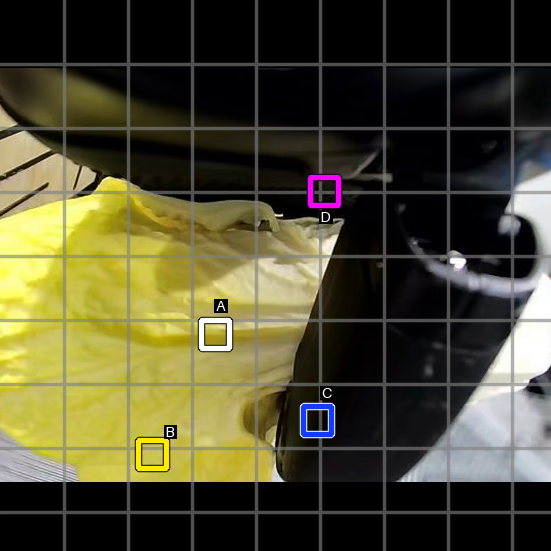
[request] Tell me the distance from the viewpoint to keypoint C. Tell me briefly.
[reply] Roughly 5.9 cm from the viewpoint.
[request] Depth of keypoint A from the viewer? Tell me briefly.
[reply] Its depth is about 8.5 cm.
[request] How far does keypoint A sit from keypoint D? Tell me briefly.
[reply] About 4.7 cm apart.
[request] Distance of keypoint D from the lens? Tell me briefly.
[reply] I'd say 7.5 cm.
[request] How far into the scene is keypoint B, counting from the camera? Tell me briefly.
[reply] Roughly 9.2 cm.
